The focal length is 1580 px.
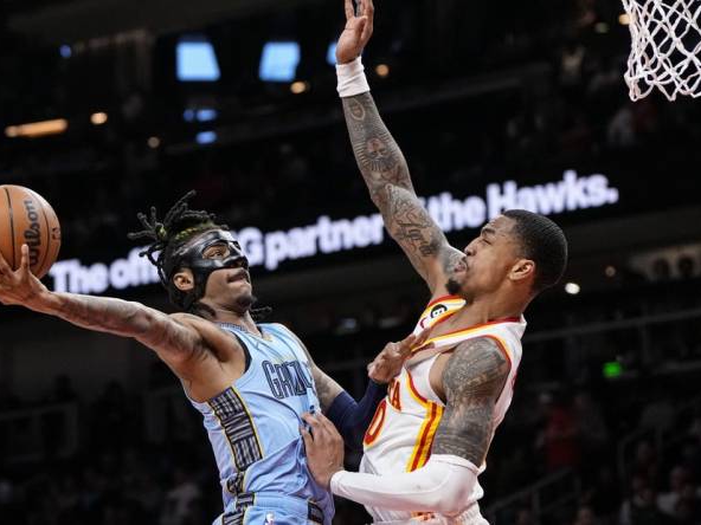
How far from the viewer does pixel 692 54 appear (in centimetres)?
686

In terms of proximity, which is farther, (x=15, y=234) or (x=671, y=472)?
(x=671, y=472)

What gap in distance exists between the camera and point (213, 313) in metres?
6.19

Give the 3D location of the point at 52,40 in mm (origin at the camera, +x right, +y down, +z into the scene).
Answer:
(-4324, -3224, 22878)

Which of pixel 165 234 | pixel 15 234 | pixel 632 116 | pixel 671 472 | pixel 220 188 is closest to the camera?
pixel 15 234

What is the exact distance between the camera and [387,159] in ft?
21.9

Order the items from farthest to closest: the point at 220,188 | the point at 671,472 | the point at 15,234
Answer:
1. the point at 220,188
2. the point at 671,472
3. the point at 15,234

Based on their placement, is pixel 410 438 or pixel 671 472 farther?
pixel 671 472

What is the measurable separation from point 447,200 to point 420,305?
220cm

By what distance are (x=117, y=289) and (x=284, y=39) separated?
5.18 meters

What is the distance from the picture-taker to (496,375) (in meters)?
5.48

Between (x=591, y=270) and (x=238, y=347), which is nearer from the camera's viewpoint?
(x=238, y=347)

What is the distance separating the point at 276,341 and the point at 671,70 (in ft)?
6.79

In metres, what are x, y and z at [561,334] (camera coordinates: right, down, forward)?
(2.06, 0.70, 15.45)

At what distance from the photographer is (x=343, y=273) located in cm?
1992

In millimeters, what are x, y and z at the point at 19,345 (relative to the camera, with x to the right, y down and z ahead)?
(-4688, 1183, 22310)

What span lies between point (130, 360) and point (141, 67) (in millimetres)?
4333

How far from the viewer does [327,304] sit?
855 inches

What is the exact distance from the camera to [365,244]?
17.0 meters

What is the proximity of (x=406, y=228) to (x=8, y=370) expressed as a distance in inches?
651

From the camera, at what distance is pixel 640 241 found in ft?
62.5

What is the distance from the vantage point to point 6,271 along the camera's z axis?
16.9 ft

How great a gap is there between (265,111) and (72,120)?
8.83 ft
